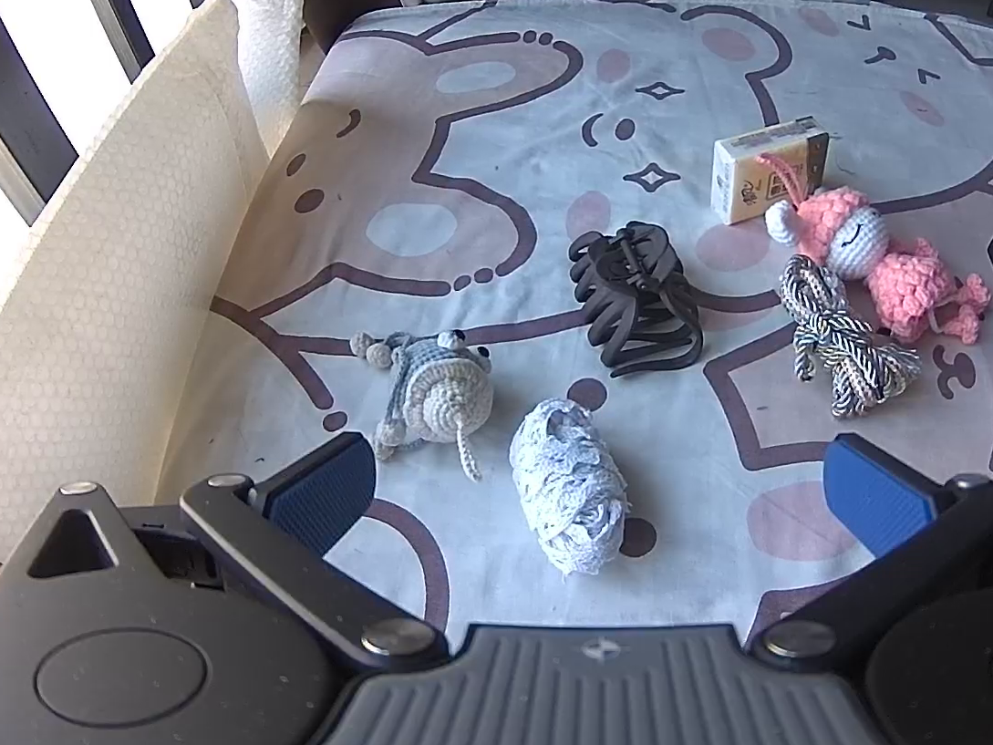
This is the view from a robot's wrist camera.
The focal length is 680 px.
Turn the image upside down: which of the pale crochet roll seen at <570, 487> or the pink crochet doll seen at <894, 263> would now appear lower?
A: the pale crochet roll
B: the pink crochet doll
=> B
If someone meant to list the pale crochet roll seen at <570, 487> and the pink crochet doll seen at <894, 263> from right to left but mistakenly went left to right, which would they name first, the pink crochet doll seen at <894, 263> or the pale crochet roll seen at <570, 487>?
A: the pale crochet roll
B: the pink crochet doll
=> A
